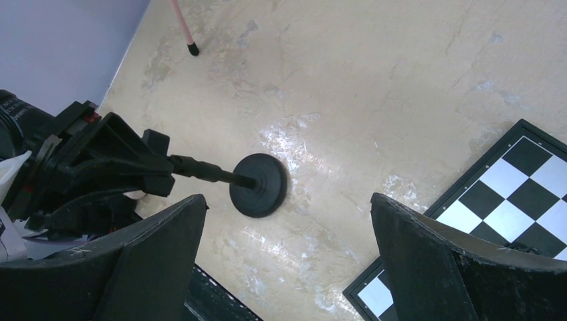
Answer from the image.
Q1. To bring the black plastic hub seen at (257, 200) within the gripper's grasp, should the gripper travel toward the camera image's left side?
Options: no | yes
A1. yes

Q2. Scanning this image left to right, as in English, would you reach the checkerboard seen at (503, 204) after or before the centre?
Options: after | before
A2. after

